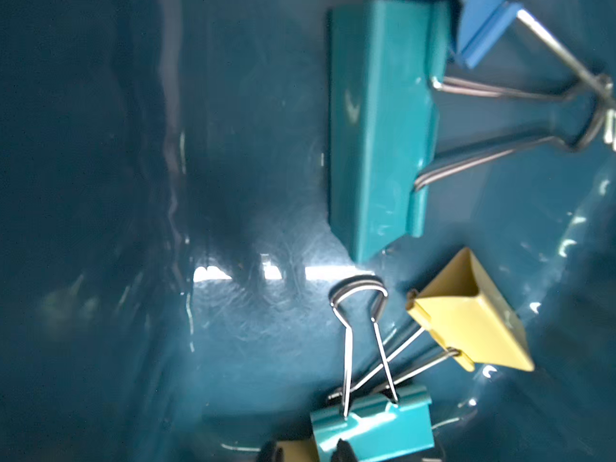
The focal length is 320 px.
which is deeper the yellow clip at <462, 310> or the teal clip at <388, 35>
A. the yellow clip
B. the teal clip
A.

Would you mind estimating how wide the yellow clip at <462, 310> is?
25 millimeters.

